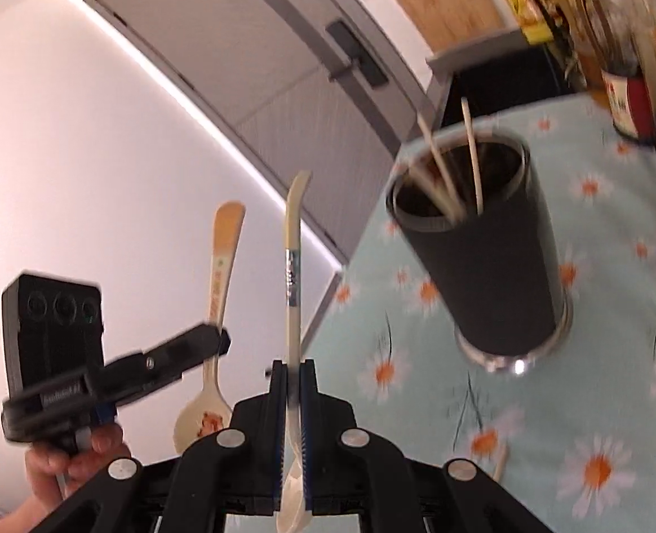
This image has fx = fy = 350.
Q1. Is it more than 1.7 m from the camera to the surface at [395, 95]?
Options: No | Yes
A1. No

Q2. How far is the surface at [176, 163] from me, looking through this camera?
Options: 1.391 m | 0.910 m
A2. 1.391 m

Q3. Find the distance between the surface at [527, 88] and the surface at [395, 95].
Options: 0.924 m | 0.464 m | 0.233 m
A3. 0.464 m

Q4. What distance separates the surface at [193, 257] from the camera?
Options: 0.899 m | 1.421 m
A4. 1.421 m

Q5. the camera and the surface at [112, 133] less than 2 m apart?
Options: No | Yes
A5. Yes

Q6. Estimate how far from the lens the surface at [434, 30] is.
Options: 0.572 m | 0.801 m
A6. 0.801 m

